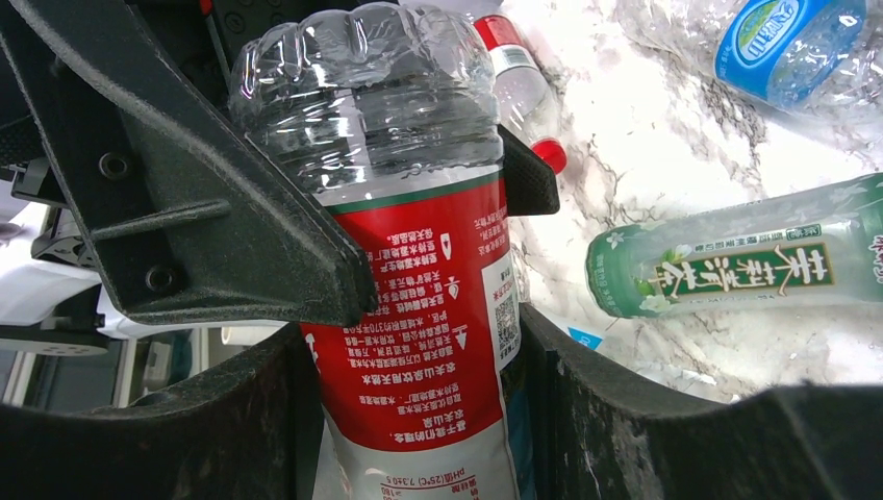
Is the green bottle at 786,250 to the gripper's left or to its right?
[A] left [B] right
[B] right
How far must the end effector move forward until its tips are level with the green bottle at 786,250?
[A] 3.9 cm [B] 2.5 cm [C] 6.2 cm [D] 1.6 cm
[C] 6.2 cm
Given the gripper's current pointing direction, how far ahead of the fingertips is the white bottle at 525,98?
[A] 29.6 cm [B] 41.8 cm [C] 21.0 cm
[A] 29.6 cm
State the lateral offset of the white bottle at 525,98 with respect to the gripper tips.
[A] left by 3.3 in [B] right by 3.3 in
[B] right by 3.3 in
